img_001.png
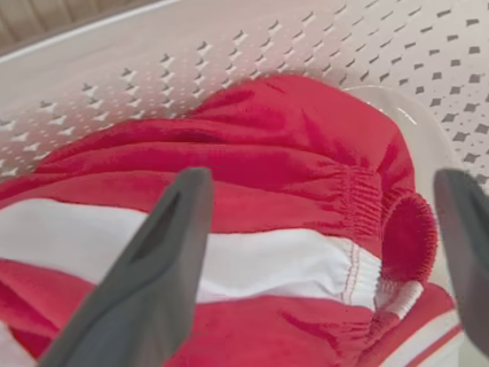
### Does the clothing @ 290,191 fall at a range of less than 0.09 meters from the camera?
no

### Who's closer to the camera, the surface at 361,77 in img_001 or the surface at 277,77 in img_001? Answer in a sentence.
The surface at 277,77 in img_001 is nearer.

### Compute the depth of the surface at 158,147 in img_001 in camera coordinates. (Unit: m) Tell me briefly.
0.18 meters, roughly.

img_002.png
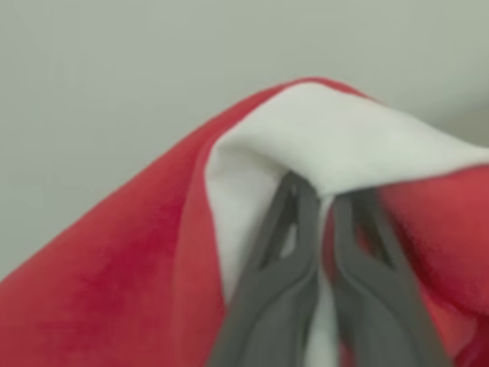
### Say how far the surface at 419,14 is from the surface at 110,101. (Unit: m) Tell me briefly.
roughly 0.42 meters

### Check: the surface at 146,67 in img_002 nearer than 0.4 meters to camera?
no

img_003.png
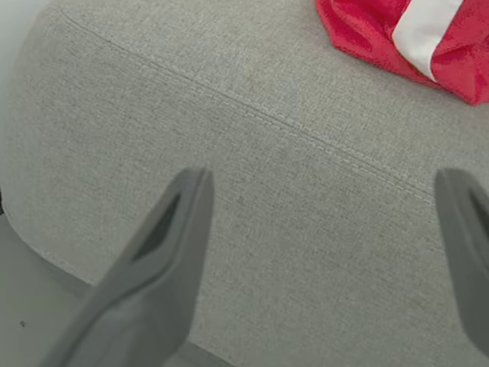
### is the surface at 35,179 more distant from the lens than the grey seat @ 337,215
yes

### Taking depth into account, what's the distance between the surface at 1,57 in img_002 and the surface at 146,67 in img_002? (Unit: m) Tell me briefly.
Around 0.12 meters.

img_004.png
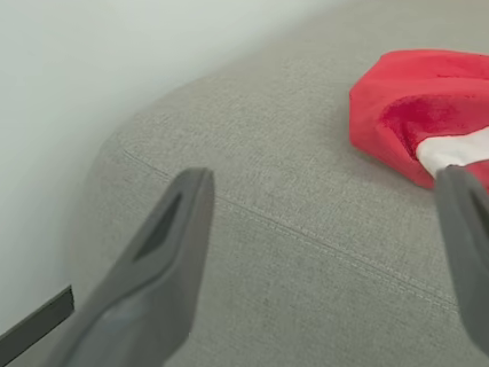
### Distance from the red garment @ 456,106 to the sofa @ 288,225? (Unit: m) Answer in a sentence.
The distance is about 0.17 meters.

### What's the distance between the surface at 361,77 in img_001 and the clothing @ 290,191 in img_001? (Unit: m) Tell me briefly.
Straight line: 0.09 meters.

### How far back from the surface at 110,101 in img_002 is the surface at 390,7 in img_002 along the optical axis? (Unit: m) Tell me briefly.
Around 0.14 meters, I think.

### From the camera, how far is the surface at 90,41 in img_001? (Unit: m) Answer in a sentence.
It's about 0.15 meters away.

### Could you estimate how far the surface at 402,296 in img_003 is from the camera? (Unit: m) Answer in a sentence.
The camera is 0.37 meters from the surface at 402,296 in img_003.

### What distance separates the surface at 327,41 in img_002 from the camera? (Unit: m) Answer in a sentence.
The depth is 0.64 meters.

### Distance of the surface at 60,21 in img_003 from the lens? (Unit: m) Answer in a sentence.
I'd say 0.43 meters.

